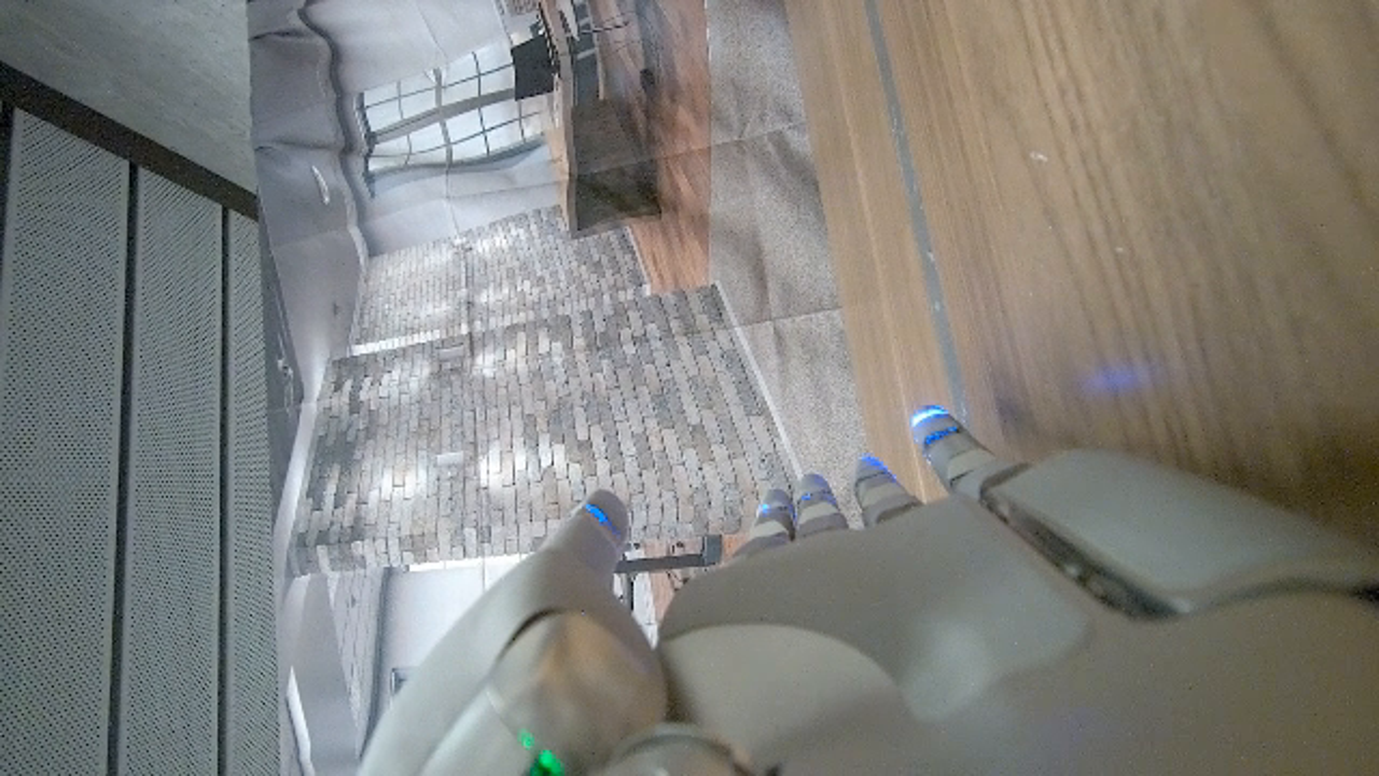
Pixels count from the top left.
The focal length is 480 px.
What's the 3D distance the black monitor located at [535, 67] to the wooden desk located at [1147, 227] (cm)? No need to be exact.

75

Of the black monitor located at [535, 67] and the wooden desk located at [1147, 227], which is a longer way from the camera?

black monitor

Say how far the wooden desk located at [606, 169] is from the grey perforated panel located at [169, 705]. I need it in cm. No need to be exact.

151

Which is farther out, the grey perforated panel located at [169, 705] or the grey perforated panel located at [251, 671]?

grey perforated panel located at [251, 671]

